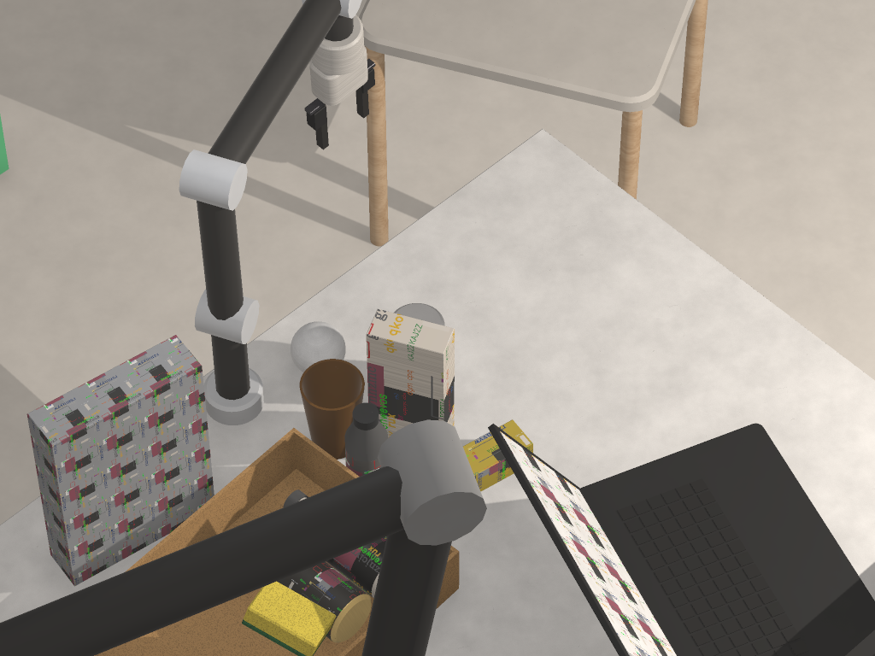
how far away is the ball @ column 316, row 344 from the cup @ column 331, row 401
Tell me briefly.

Approximately 0.08 meters.

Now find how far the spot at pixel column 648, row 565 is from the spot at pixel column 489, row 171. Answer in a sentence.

I'd say 0.64 meters.

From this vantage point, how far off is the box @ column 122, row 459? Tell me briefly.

Depth: 3.64 meters.

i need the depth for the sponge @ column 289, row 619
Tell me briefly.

Around 3.62 meters.

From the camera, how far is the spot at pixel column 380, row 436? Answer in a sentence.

It's roughly 3.74 meters from the lens.

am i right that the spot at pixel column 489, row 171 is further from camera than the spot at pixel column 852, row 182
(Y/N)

N

